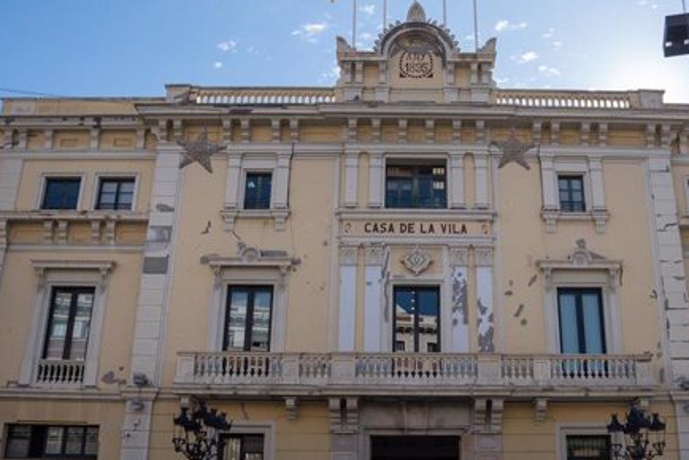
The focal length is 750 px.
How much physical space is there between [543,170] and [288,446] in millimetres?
11199

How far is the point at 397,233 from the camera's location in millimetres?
22163

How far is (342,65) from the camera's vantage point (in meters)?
24.3

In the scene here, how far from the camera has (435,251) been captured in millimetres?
21910

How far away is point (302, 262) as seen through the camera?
22084 millimetres

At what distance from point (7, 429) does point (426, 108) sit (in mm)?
15066

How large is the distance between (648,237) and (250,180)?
12286 millimetres

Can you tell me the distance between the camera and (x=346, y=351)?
20.6m

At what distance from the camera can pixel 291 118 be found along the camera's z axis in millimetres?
23592

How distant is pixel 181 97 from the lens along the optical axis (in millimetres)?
24435

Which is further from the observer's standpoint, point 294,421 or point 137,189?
point 137,189

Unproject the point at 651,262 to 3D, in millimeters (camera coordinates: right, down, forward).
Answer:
(9117, 947, 21477)

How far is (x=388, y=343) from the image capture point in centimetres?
2099

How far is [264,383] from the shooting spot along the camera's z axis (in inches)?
789

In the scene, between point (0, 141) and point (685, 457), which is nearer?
point (685, 457)

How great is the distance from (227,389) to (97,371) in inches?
164

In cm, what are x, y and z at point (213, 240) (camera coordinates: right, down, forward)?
(-384, 33, 2270)

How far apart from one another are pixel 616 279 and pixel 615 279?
5 cm

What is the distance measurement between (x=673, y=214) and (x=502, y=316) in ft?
20.7

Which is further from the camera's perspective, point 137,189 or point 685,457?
point 137,189

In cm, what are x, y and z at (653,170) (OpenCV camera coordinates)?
(962, -187, 2270)
